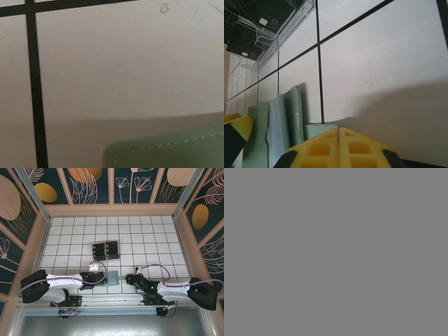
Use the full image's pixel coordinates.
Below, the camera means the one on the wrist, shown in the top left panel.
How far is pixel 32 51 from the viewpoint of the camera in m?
0.121

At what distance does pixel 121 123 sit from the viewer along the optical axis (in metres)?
0.118

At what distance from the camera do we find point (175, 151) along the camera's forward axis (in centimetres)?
10.4

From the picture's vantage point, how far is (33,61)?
0.121 metres

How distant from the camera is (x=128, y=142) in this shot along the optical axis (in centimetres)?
11.0

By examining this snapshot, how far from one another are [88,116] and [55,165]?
20mm

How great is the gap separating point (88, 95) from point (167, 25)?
3.8cm

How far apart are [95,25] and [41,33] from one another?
19 millimetres

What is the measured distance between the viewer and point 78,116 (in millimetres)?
118

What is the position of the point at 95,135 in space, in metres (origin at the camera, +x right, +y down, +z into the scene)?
(-0.006, 0.017, 0.117)

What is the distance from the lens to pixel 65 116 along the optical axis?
0.385ft

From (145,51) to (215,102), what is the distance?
29mm

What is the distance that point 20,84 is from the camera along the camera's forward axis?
119 millimetres

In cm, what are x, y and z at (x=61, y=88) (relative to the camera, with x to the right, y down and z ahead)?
(-1.8, 0.2, 11.9)

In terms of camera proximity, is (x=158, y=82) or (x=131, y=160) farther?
(x=158, y=82)

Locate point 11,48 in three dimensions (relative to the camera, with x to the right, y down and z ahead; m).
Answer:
(-0.036, -0.013, 0.121)

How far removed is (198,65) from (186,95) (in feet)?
0.037

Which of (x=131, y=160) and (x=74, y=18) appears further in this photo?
(x=74, y=18)

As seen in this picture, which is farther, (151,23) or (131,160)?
(151,23)

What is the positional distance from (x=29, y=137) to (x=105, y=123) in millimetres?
26

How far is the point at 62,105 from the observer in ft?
0.388
